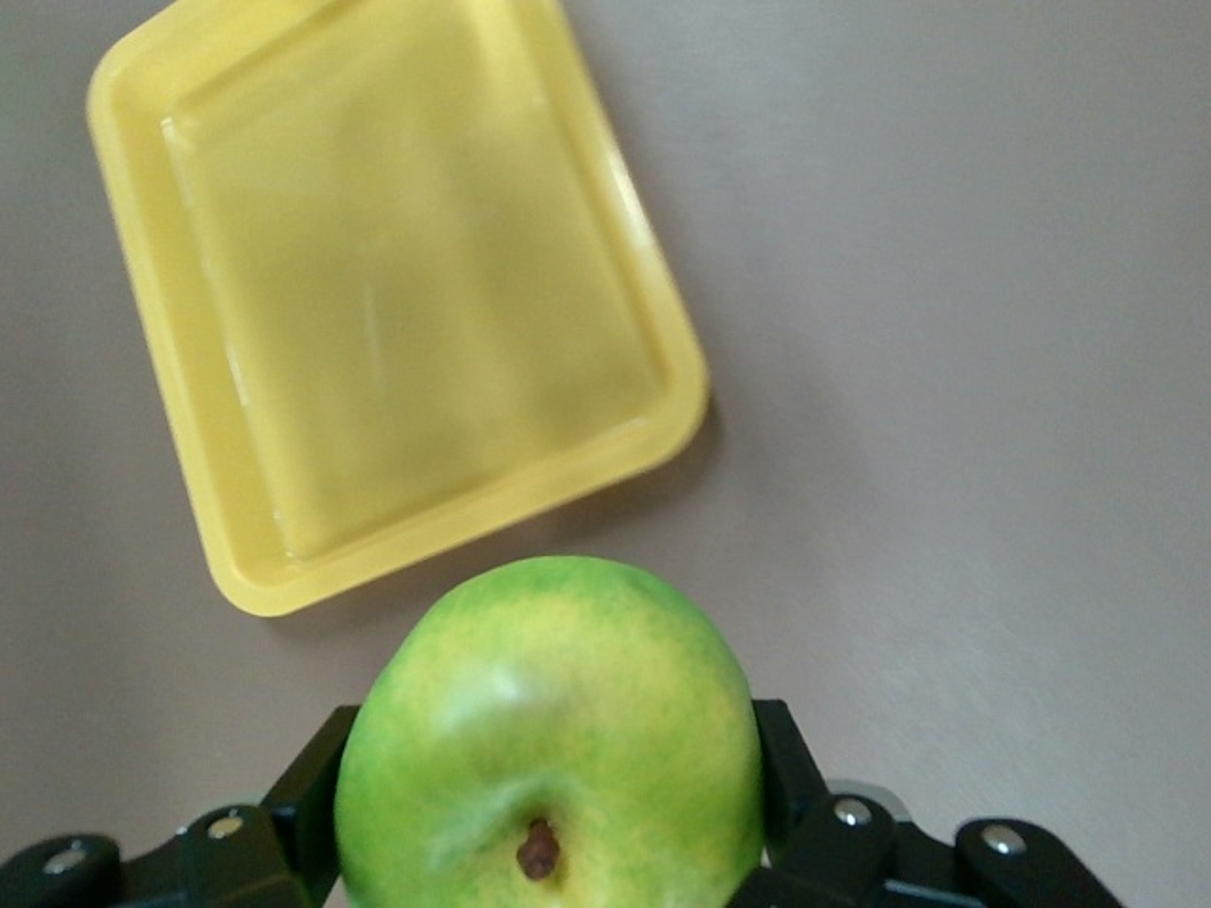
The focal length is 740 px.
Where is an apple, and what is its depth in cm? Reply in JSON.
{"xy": [553, 748], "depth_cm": 11.4}
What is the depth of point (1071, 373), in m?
0.288
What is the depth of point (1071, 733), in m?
0.280
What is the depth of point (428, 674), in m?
0.121
